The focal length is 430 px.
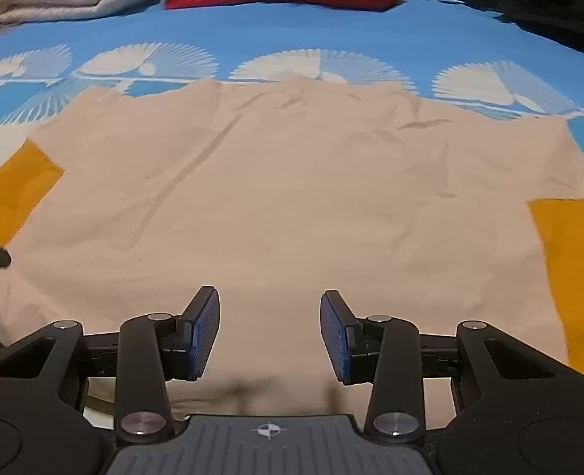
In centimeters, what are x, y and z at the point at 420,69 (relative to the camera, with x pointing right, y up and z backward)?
(21.0, 26.5, -63.2)

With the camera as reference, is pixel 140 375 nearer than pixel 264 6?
Yes

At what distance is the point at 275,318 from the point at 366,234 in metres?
0.090

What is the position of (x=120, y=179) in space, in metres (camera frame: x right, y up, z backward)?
(-0.147, 0.048, -0.346)

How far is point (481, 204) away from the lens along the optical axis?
0.309m

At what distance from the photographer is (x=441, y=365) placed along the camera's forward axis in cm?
9.0

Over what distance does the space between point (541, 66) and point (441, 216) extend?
60.2 cm

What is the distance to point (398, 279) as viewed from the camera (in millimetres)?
263

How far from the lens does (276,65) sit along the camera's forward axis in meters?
0.639

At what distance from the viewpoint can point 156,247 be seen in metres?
0.288

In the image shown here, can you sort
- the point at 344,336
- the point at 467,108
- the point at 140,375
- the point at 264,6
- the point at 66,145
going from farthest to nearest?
the point at 264,6
the point at 467,108
the point at 66,145
the point at 344,336
the point at 140,375

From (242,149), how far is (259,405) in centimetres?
22.3

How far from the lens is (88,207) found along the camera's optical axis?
0.322 meters

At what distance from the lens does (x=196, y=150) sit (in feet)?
1.205

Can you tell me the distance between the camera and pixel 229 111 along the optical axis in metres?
0.407

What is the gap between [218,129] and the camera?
38.6 centimetres

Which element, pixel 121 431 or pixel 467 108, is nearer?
pixel 121 431

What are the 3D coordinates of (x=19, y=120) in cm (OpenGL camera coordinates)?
(-40.6, 16.6, -52.8)

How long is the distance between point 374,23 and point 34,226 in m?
0.751

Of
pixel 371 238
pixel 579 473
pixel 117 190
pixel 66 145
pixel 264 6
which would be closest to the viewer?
pixel 579 473

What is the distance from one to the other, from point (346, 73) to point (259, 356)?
1.678 feet

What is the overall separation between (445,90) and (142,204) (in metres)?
0.469

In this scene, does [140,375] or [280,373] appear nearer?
[140,375]
